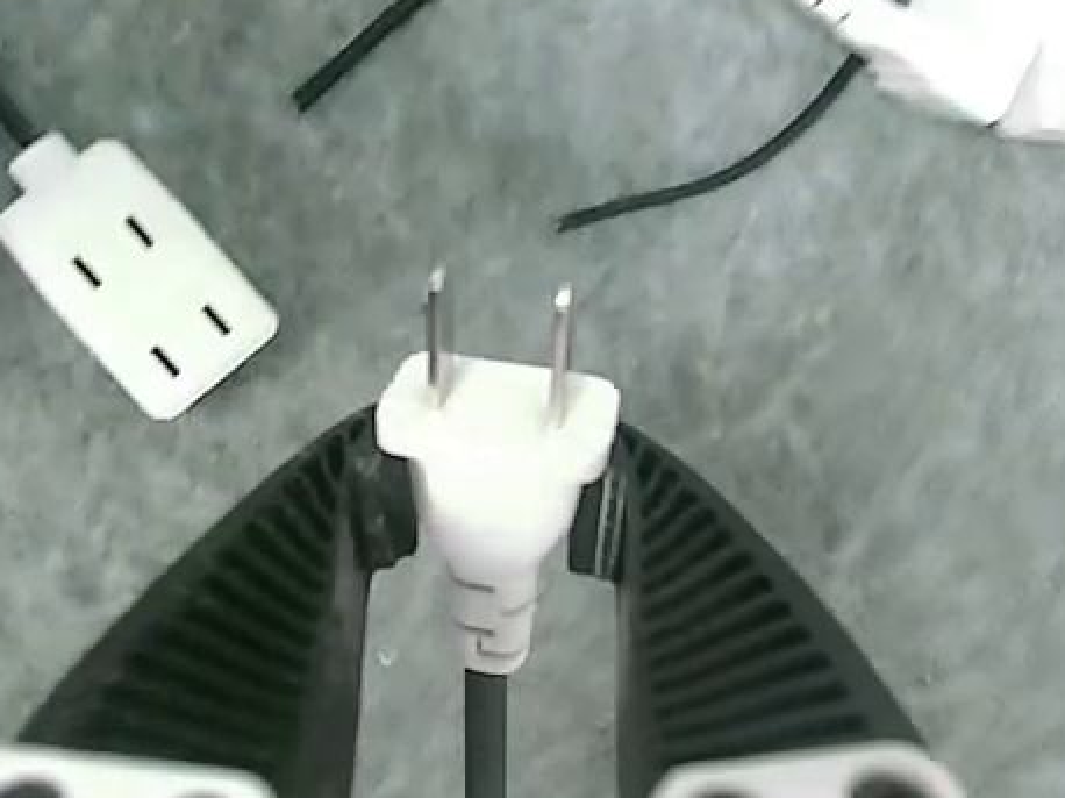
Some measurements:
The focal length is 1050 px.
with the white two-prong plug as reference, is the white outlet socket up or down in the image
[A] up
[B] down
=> A
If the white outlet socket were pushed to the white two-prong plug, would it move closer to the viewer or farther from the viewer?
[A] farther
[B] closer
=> B
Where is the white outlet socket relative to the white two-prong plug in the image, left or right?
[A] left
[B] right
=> A
